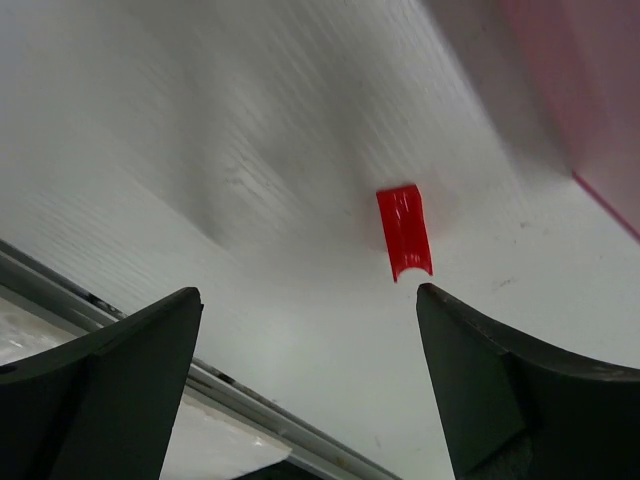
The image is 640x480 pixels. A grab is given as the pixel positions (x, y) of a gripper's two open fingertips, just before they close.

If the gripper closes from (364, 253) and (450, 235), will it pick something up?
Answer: Yes

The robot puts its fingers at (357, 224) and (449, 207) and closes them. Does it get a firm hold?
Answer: No

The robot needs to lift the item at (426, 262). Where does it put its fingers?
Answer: [[352, 262], [462, 223]]

